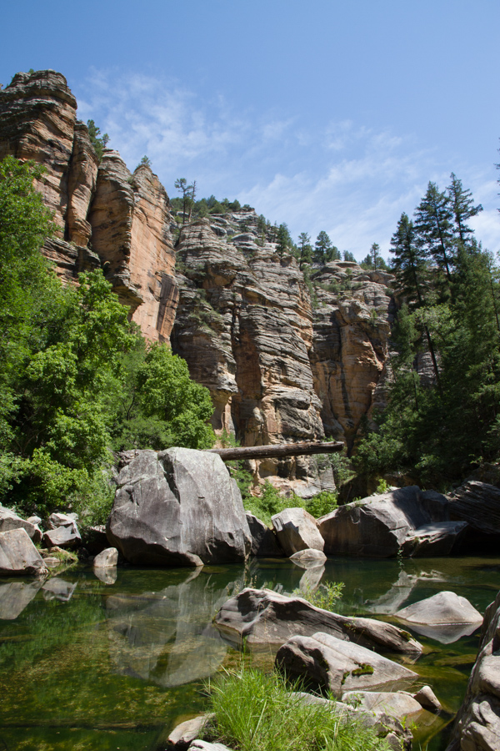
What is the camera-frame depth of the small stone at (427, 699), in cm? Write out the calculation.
Edge pixels: (422, 687), (440, 710)
Actual span parallel to the image plane ≈ 27.1 cm
Span in pixels = √((440 - 422)² + (710 - 687)²) = 29 px
Focal length ≈ 440 px
Distance = focal length · actual span / span in pixels = 440 · 27.1 / 29 = 411.2 cm
